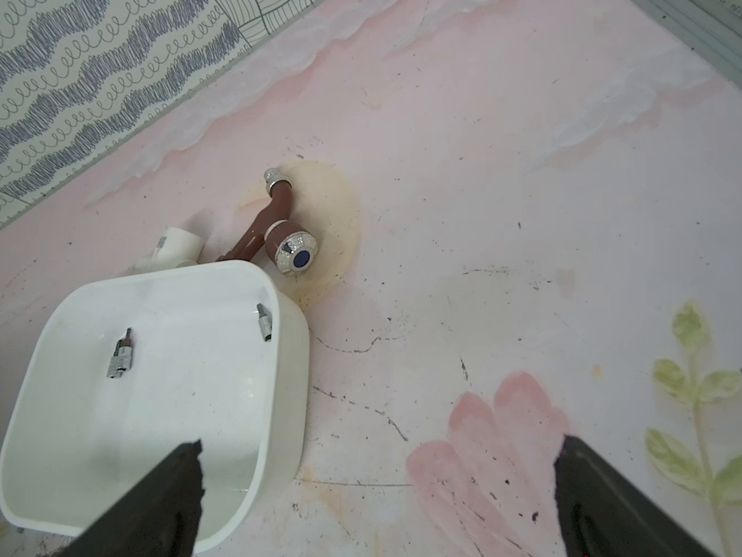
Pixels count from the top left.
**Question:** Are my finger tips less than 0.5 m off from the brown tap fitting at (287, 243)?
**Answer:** Yep.

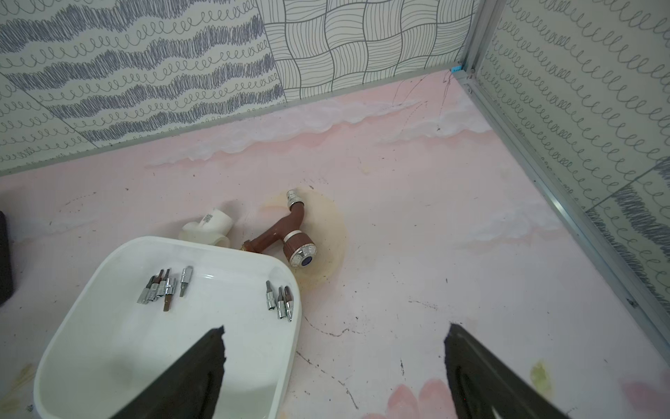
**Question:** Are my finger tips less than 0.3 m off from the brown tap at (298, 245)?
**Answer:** Yep.

